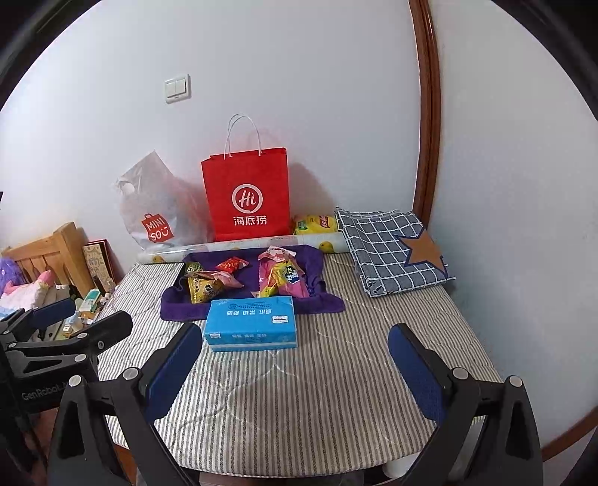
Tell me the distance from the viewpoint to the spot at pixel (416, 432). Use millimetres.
234 mm.
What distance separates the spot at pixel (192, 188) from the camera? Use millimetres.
689 mm.
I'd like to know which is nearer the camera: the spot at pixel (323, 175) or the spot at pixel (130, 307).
The spot at pixel (130, 307).
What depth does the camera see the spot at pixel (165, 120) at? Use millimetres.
551 mm.
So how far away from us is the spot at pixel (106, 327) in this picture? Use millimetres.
101 mm.
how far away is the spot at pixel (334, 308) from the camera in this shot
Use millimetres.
461 mm.
